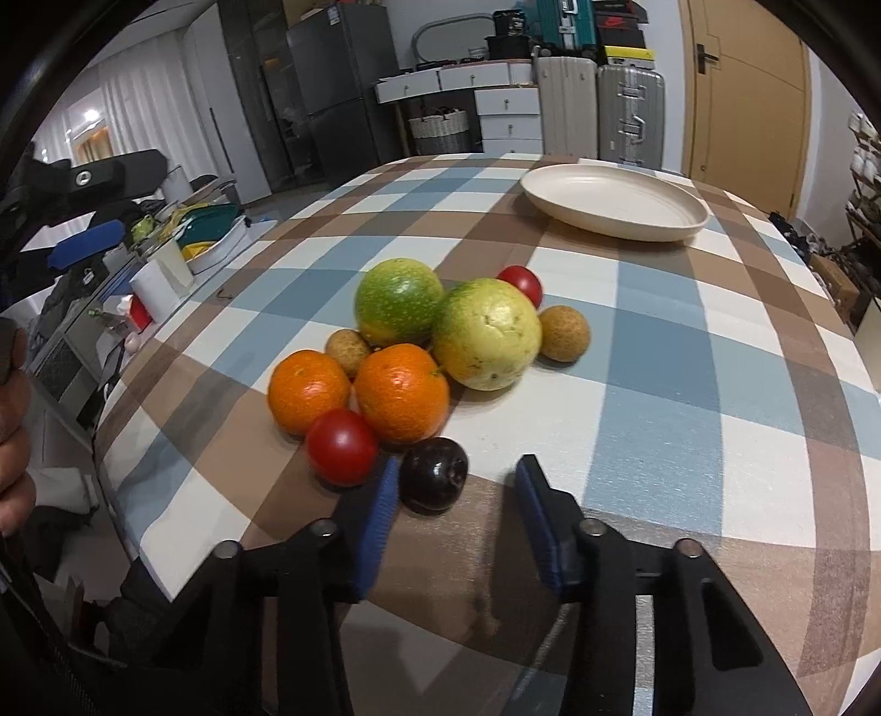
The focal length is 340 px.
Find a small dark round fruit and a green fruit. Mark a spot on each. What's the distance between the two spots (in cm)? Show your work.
Small dark round fruit: at (433, 476), depth ≈ 11.4 cm
Green fruit: at (488, 329), depth ≈ 12.6 cm
Gap in the image plane ≈ 5.6 cm
Depth gap = 12.6 − 11.4 = 1.2 cm
Distance = √(gap in the image plane² + depth gap²) = √(5.6² + 1.2²) = 5.7 cm
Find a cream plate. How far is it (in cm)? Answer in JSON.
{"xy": [610, 200], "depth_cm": 29.7}
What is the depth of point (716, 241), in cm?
23.8
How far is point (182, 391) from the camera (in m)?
0.20
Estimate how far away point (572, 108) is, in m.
1.20
